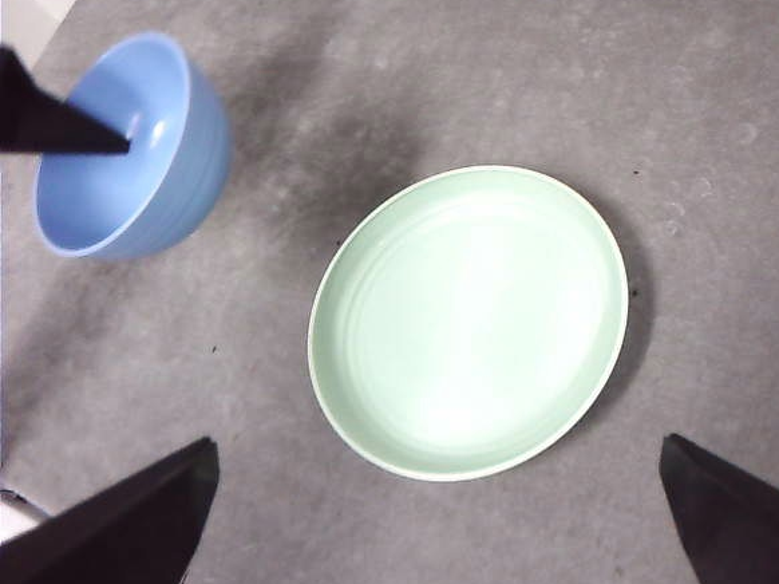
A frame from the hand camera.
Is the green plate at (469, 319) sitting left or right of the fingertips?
Looks like right.
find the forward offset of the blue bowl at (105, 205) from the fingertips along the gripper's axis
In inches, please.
Around 10.7 inches to go.
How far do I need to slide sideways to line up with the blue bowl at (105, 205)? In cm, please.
Around 20.7 centimeters to the left.
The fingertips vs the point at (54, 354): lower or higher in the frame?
In the frame, the fingertips appear lower than the point at (54, 354).
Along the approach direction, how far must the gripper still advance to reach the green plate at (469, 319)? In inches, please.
I'd say 9.5 inches.
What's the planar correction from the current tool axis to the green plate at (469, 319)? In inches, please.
It's 0.7 inches to the right and 2.7 inches down.
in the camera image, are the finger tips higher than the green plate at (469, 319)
No.
